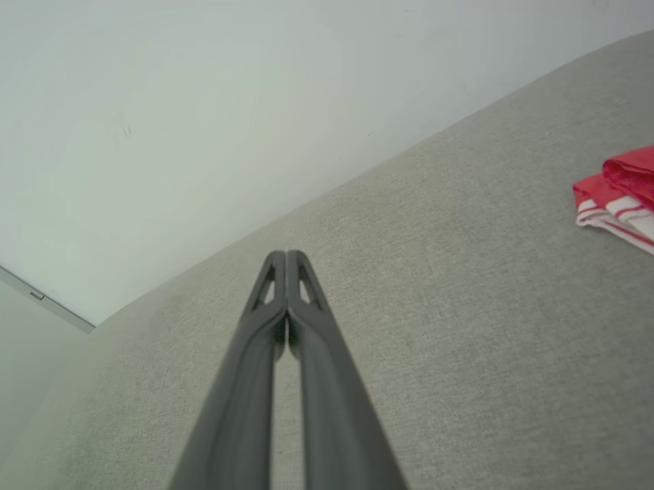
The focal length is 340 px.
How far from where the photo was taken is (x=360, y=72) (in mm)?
558

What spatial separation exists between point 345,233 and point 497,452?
0.782 ft

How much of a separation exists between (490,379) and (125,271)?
91.3 centimetres

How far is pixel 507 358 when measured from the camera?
0.206 meters

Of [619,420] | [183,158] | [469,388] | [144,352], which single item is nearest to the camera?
[619,420]

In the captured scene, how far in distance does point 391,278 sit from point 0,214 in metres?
1.004

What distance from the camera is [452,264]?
269mm

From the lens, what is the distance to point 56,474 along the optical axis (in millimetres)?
353

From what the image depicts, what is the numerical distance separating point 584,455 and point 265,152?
0.600m

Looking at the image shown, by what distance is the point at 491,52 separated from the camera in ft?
1.789

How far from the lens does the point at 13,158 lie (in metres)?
0.640

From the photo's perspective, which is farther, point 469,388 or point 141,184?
point 141,184

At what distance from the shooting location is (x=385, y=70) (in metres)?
0.558

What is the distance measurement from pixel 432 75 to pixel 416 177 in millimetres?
280

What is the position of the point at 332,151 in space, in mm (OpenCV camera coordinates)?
(9, -179, 639)

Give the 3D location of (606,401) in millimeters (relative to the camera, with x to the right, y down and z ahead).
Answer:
(135, 76, 173)

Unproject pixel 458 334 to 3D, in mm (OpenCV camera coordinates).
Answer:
(85, 58, 229)

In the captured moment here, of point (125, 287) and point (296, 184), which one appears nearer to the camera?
point (296, 184)

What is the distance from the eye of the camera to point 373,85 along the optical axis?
57.1cm

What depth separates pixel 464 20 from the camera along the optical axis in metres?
0.519

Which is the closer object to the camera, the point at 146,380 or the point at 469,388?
the point at 469,388

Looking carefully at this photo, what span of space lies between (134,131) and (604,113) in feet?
2.279

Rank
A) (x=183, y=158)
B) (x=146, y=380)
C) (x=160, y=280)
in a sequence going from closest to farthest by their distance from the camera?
(x=146, y=380) < (x=183, y=158) < (x=160, y=280)
